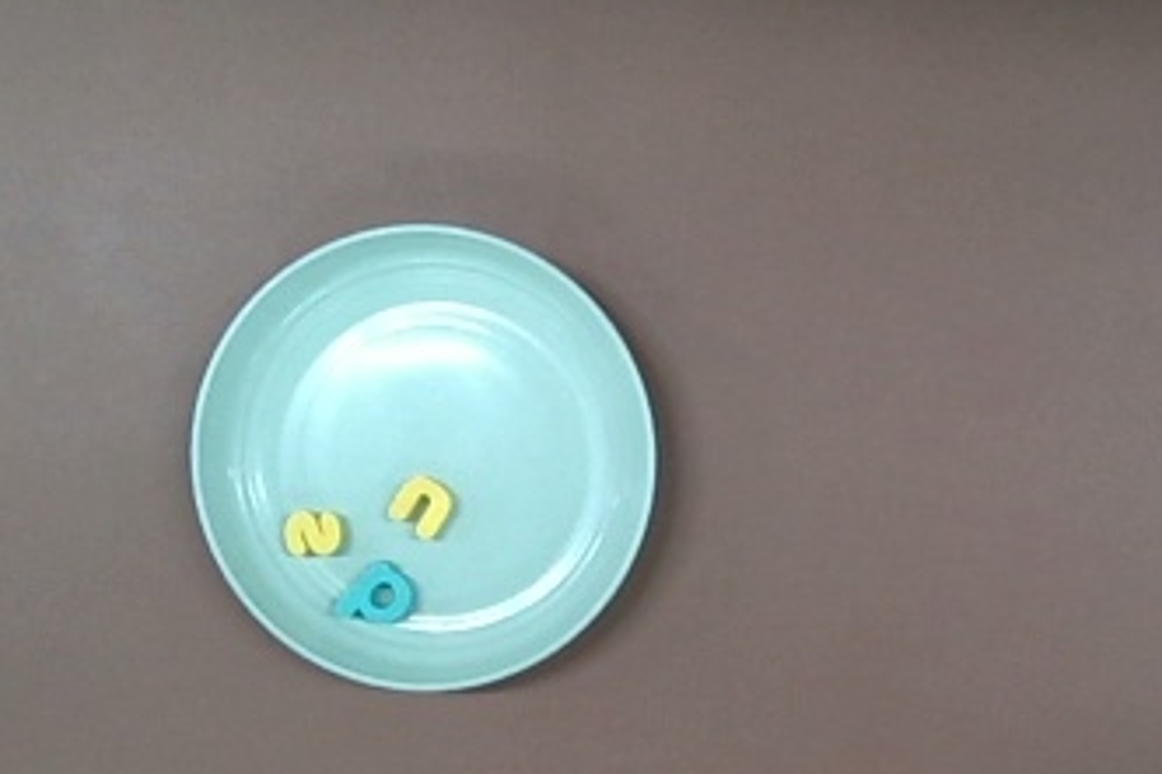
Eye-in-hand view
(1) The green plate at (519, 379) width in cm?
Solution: about 19.9 cm
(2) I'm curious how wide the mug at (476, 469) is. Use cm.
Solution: not in this picture
